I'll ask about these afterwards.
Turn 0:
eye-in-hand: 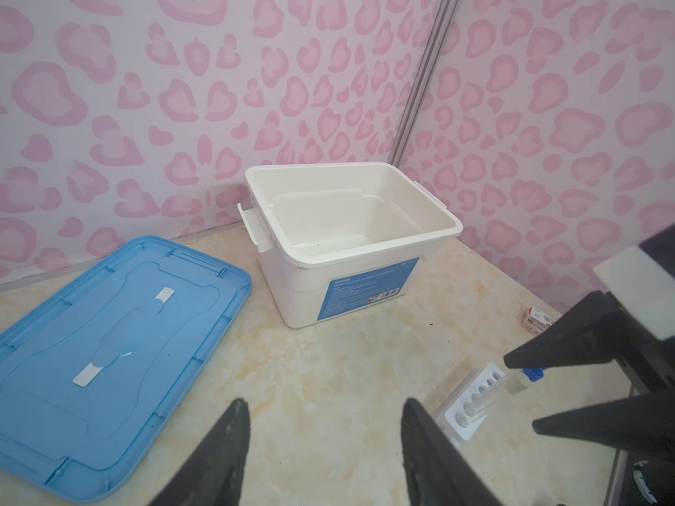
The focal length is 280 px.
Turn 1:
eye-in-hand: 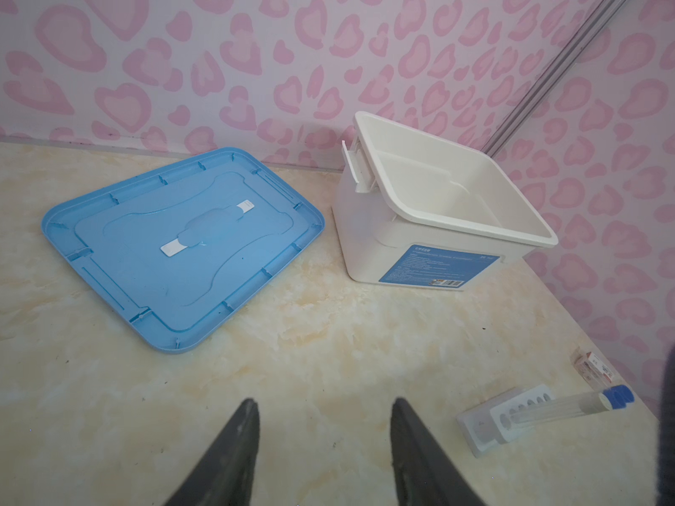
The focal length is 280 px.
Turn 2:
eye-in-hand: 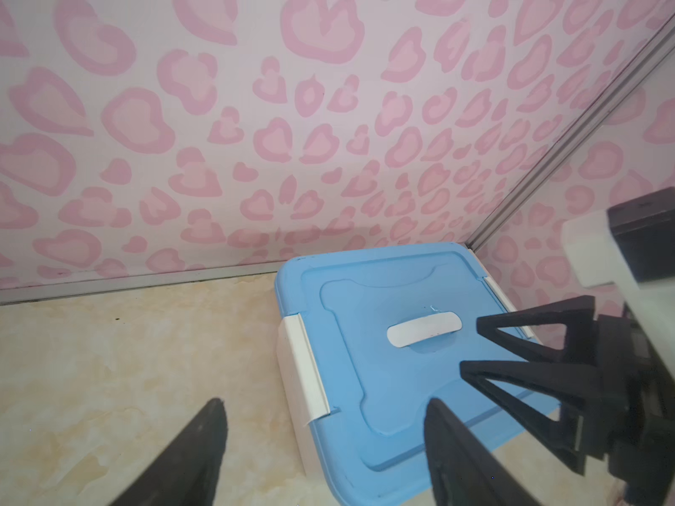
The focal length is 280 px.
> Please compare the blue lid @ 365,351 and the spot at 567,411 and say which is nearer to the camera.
the spot at 567,411
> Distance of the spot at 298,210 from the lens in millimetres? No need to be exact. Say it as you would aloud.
five hundred four millimetres
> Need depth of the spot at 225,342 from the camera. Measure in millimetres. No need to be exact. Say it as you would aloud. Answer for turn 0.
four hundred twenty-five millimetres
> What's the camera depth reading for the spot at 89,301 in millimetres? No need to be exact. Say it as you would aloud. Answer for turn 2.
three hundred ninety-seven millimetres
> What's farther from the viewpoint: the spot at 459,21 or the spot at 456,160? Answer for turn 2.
the spot at 456,160
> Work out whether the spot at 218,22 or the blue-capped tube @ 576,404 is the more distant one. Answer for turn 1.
the spot at 218,22
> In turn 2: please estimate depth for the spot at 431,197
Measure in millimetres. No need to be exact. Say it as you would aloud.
six hundred twenty-six millimetres
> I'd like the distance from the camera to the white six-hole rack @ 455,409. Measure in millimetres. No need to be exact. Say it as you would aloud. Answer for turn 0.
three hundred eighty-eight millimetres
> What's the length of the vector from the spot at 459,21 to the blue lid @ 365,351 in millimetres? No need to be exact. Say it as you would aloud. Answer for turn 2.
four hundred five millimetres
